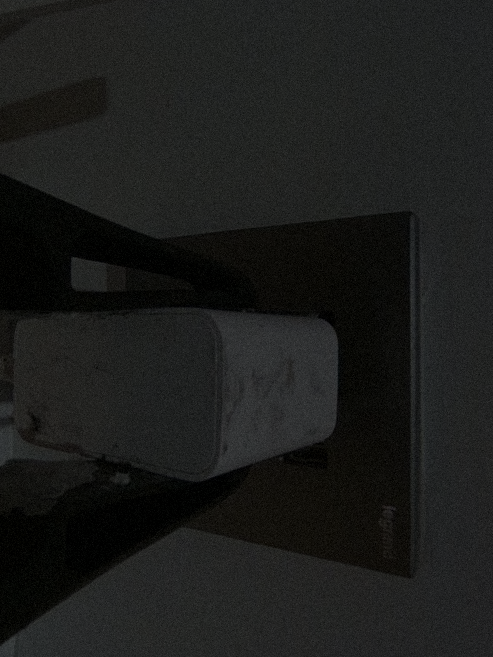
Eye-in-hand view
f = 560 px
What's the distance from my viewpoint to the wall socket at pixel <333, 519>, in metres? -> 0.140 m
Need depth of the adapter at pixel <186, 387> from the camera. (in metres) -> 0.096 m
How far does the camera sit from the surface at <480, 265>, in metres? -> 0.132 m
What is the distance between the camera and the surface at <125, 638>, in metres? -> 0.183 m
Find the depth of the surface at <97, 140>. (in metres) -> 0.189 m
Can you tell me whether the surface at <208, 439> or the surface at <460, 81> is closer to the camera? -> the surface at <208, 439>
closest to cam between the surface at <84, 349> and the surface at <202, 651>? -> the surface at <84, 349>
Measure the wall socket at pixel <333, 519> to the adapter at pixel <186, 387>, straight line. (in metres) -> 0.065 m
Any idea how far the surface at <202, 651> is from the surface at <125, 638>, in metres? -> 0.031 m
